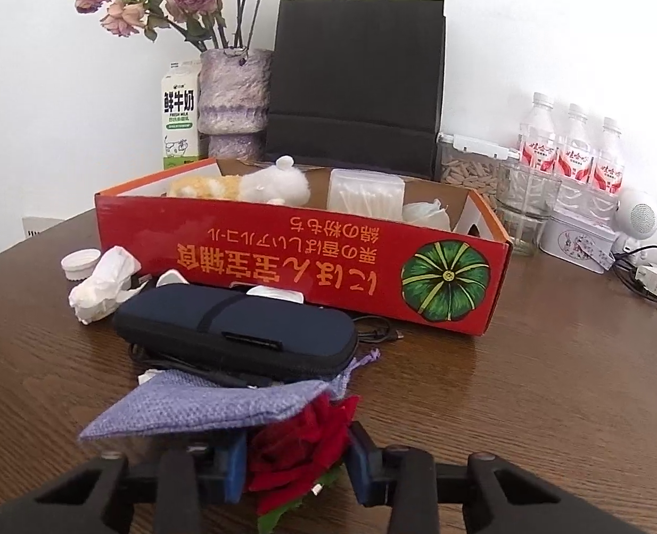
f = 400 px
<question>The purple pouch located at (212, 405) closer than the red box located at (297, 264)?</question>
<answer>yes</answer>
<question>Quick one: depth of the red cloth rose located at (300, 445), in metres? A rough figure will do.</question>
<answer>0.11</answer>
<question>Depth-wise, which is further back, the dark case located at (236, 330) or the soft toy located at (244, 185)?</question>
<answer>soft toy</answer>
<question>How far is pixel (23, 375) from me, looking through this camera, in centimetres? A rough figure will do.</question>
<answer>19</answer>
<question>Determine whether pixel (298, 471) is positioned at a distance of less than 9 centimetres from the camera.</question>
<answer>no</answer>
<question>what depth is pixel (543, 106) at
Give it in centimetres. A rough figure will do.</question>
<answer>51</answer>
